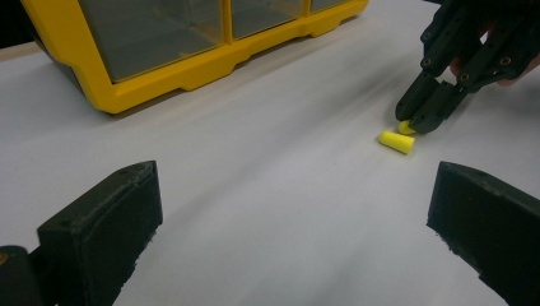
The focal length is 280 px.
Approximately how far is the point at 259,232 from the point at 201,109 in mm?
129

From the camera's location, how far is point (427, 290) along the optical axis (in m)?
0.143

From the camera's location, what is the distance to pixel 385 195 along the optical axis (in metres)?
0.185

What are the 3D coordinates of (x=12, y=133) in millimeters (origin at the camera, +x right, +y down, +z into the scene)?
(-199, -15, 212)

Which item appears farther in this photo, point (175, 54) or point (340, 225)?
point (175, 54)

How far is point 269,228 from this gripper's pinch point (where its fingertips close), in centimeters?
6.4

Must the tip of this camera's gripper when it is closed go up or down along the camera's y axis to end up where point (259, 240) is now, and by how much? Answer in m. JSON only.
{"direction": "down", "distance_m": 0.043}

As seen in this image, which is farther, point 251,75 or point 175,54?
point 251,75

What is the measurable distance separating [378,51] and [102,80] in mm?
299

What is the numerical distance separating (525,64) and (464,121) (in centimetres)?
7.5

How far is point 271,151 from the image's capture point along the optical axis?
0.210 m

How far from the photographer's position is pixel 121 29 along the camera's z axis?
0.637 feet

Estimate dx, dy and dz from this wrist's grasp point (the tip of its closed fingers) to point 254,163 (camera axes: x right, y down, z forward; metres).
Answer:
(-0.021, 0.000, 0.086)

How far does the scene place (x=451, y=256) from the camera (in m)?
0.156

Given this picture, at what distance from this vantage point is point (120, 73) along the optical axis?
21.0 cm

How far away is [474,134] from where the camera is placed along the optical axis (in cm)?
23.3

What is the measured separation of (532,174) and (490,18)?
0.389 ft

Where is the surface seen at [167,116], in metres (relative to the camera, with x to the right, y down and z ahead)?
(-0.087, -0.031, 0.233)

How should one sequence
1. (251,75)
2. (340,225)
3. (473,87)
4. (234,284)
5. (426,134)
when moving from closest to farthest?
(234,284)
(340,225)
(473,87)
(426,134)
(251,75)

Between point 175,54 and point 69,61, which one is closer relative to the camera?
point 69,61

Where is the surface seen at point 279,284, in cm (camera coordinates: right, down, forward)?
(0.5, 6.8, 14.2)

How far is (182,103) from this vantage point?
24.6 centimetres

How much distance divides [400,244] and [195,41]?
0.744ft

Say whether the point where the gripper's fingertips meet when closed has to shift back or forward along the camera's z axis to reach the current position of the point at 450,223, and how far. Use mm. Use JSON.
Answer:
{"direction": "back", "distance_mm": 38}

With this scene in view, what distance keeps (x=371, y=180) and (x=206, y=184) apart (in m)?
0.114

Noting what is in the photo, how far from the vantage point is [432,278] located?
14.7 centimetres

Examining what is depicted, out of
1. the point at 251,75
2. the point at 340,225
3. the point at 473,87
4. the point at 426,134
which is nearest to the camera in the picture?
the point at 340,225
